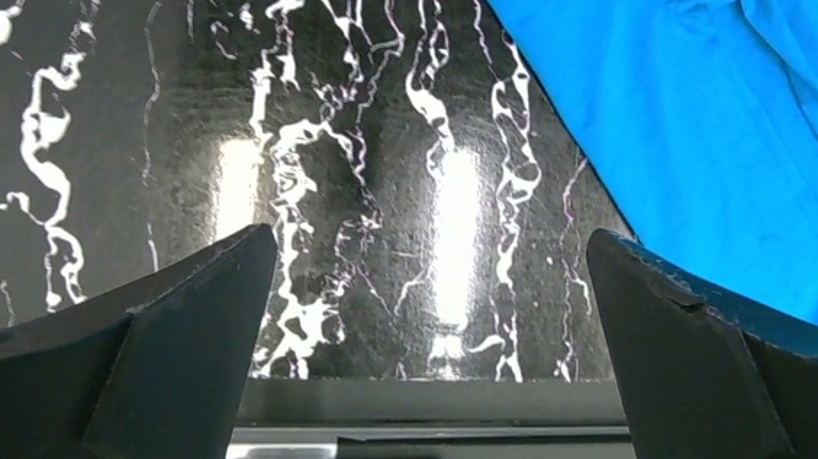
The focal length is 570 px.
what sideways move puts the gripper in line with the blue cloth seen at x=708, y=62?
I'd say 0.182 metres right.
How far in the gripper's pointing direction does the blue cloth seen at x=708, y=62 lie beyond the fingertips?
That'd be 0.220 metres.
